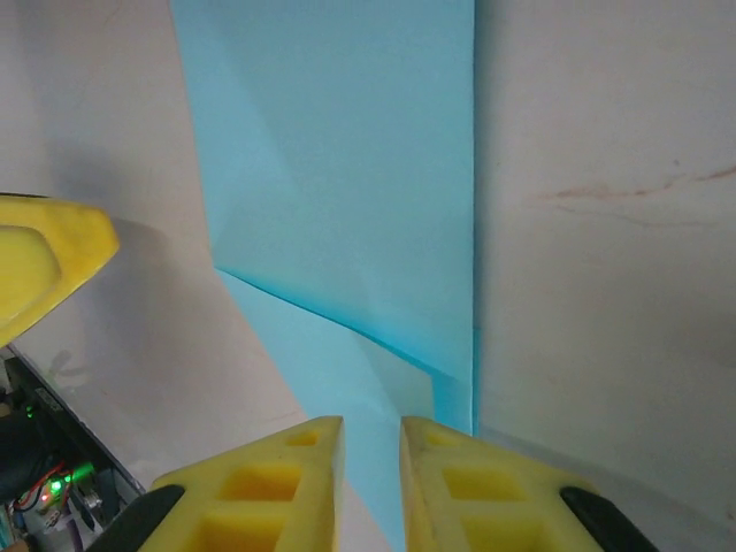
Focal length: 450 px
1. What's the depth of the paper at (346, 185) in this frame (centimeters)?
Roughly 10.7 cm from the viewpoint.
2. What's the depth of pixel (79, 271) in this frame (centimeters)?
Roughly 15.4 cm from the viewpoint.
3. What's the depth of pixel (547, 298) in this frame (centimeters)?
Roughly 8.5 cm from the viewpoint.
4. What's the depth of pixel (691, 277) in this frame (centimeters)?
Roughly 6.9 cm from the viewpoint.
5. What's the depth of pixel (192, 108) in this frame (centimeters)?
Roughly 14.0 cm from the viewpoint.
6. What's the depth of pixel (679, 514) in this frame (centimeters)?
Roughly 8.0 cm from the viewpoint.
